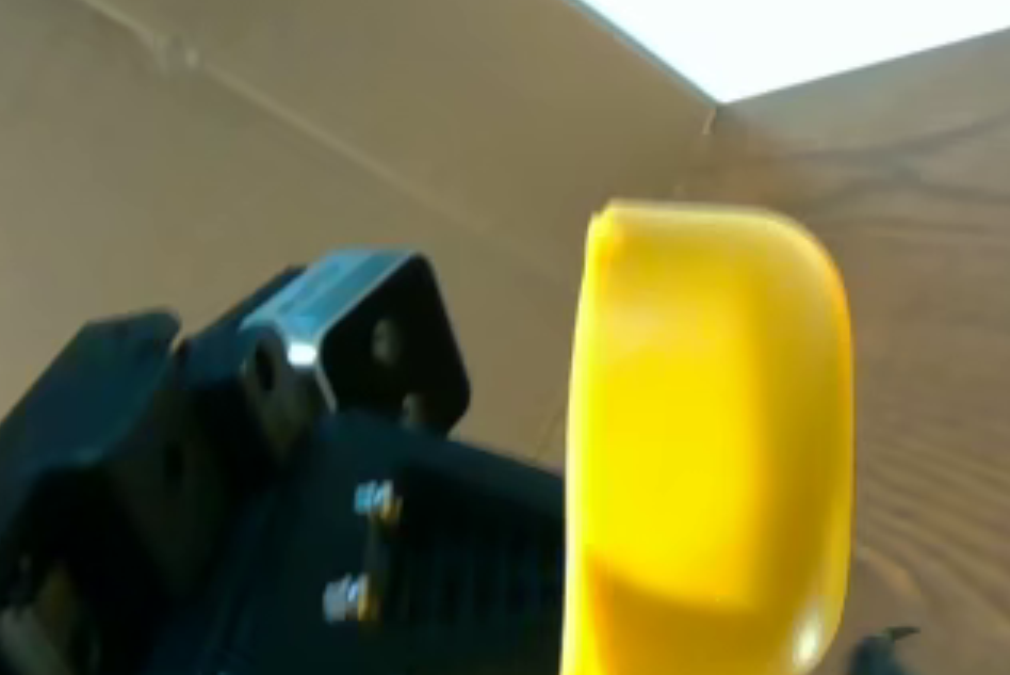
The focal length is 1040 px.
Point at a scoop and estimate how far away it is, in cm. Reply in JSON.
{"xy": [711, 449], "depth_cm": 10.9}
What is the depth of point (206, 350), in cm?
15.7
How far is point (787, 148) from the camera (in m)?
0.831
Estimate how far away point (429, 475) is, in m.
0.163
